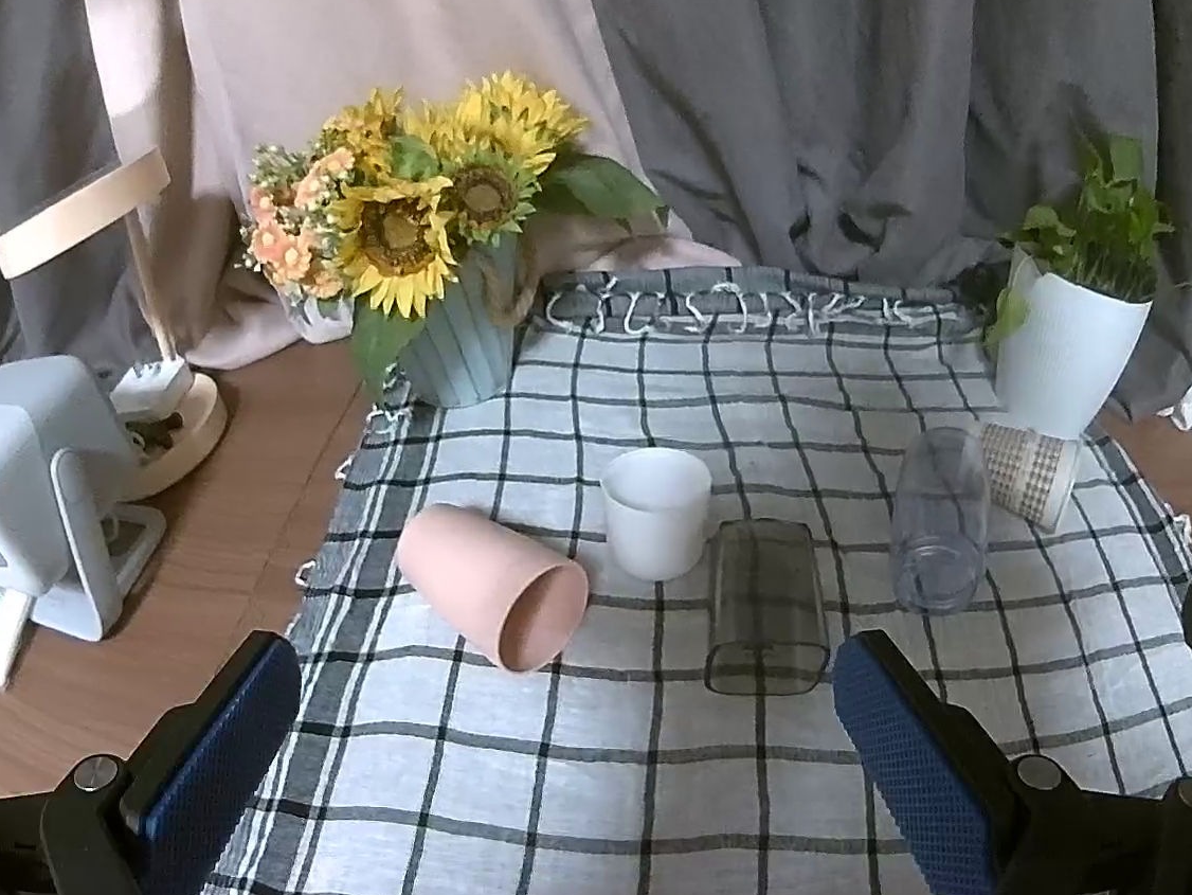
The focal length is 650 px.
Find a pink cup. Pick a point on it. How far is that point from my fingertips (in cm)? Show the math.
Where the fingertips would meet: pixel (565, 621), depth ≈ 13.1 cm
Pink cup: pixel (511, 594), depth ≈ 33.4 cm
Ahead = object depth - fingertip depth = 33.4 - 13.1 = 20.3 cm
Right of the fingertips ≈ -2.8 cm
Down from the fingertips ≈ 4.0 cm
Total distance = √(ahead² + right² + down²) = √(20.3² + (-2.8)² + 4.0²) = 20.9 cm
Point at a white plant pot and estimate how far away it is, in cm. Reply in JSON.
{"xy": [1059, 365], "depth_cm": 43.3}
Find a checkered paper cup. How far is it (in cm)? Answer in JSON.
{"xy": [1029, 470], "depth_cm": 38.3}
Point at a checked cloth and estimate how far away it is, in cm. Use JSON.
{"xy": [600, 847], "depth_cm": 28.8}
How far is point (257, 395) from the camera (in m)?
0.646
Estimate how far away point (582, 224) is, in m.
0.611
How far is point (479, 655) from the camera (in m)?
0.385
